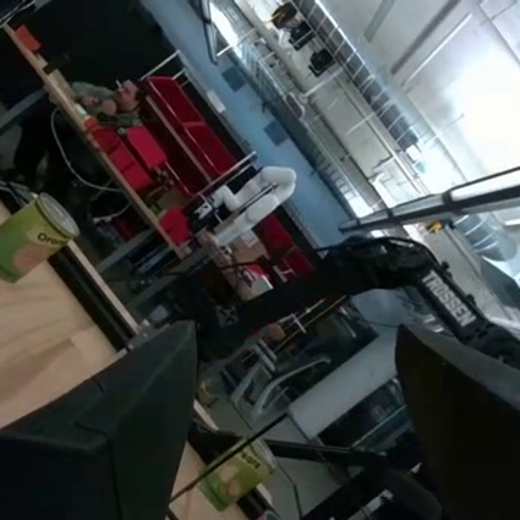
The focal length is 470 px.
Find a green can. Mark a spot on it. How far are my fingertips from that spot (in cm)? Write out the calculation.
Where the fingertips would meet: at (303, 346), depth ~ 11.0 cm
Green can: at (36, 231), depth ~ 56.6 cm
Ahead = object depth - fingertip depth = 56.6 - 11.0 = 45.6 cm
Right of the fingertips ~ -28.1 cm
Down from the fingertips ~ -5.9 cm
Total distance = sqrt(ahead**2 + right**2 + down**2) = sqrt(45.6**2 + (-28.1)**2 + (-5.9)**2) = 53.9 cm
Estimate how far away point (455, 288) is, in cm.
60.5
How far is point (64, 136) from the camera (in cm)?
331.9
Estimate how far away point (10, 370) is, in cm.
45.9
